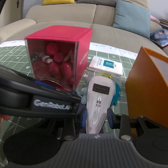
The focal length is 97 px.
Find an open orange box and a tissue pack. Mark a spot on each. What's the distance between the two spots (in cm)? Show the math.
Open orange box: pixel (151, 90), depth ≈ 12.7 cm
Tissue pack: pixel (107, 66), depth ≈ 27.3 cm
Difference in the image plane ≈ 8.3 cm
Depth difference = 27.3 - 12.7 = 14.6 cm
Distance = sqrt(difference in the image plane^2 + depth difference^2) = sqrt(8.3^2 + 14.6^2) = 16.8 cm
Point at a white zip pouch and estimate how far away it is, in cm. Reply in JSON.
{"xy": [99, 103], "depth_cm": 17.8}
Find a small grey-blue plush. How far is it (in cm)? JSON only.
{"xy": [84, 93], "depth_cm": 18.9}
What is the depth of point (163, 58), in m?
0.187
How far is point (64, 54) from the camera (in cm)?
15.4
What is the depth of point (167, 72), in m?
0.213
